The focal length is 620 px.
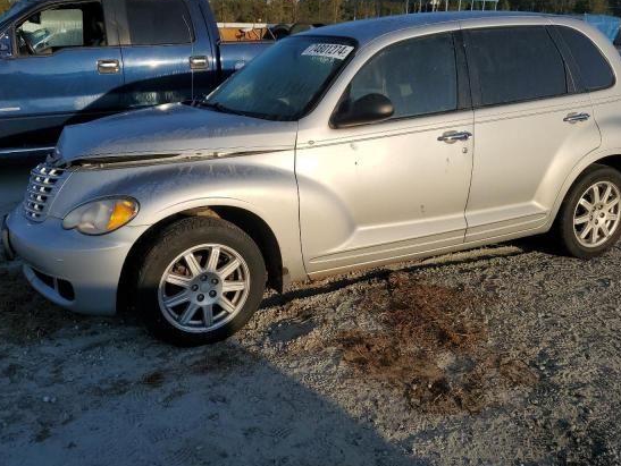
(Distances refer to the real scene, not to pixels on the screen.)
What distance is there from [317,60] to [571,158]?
192cm

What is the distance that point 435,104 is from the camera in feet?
13.0

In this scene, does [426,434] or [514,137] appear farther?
[514,137]

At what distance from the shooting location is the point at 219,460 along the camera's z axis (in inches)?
105

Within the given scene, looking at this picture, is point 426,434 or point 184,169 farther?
point 184,169

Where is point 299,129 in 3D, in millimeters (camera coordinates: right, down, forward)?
(-66, -597, 3577)

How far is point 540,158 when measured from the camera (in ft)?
14.0

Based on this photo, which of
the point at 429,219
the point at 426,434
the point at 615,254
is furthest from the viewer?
the point at 615,254

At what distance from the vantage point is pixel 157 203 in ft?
10.7

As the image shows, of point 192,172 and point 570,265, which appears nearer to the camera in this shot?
point 192,172

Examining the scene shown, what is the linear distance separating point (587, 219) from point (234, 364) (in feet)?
9.59

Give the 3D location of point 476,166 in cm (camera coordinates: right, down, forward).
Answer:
(108, -44, 405)

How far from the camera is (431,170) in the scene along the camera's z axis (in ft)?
12.9

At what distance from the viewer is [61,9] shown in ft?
21.7

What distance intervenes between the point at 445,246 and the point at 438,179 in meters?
0.50

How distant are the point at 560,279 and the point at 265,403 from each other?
250 centimetres

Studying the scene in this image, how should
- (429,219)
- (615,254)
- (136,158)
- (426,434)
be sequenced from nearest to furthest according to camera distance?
(426,434), (136,158), (429,219), (615,254)

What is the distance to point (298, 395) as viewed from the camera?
3123 millimetres

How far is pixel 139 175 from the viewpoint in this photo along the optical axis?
3.35 metres

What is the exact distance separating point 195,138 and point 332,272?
3.87 feet

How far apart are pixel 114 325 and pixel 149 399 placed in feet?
2.83

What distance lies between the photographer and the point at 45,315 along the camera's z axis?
3880 millimetres

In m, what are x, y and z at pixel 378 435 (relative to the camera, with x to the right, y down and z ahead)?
(0.31, 0.91, 2.82)
